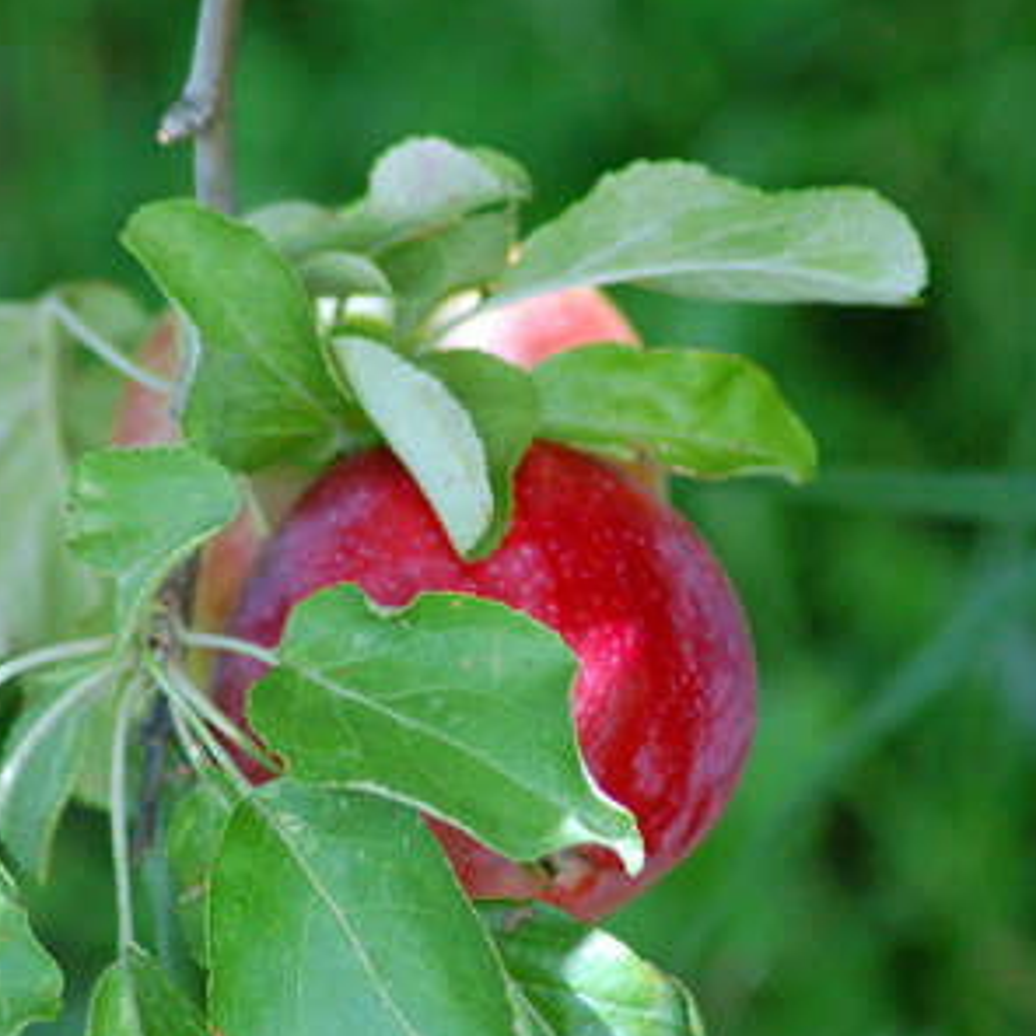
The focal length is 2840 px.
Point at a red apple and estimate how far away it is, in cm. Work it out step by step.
Location: (582, 596)
Edge pixels: (309, 491), (736, 764)
Size in the image = √((736 − 309)² + (764 − 491)²) = 507 px
True size ≈ 7.2 cm
Distance from the camera = focal length × true size / size in the image = 2840 × 7.2 / 507 = 40.3 cm
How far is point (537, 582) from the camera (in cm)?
39.8
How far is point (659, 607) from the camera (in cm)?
40.9
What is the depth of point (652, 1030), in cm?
36.2
